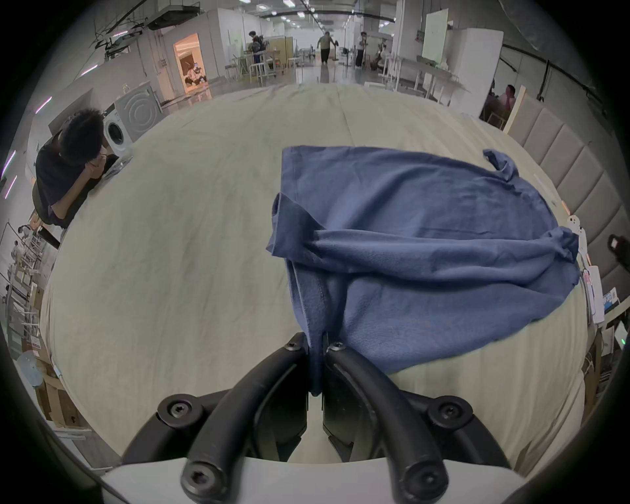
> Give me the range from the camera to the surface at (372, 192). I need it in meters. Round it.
around 0.20 m
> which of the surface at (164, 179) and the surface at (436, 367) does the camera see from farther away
the surface at (164, 179)
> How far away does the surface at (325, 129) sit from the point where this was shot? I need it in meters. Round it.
around 0.30 m
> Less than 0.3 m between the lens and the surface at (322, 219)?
yes
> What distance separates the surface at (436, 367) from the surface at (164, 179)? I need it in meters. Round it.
around 0.46 m
